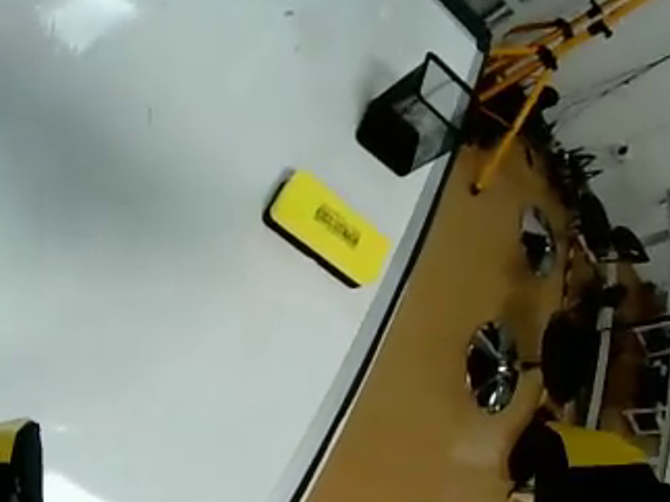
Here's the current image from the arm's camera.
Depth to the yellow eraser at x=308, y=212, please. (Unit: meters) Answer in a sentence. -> Looking through the camera, the yellow eraser at x=308, y=212 is about 0.357 meters away.
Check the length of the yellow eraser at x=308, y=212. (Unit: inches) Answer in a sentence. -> A ruler laid along the yellow eraser at x=308, y=212 would read about 4.4 inches.
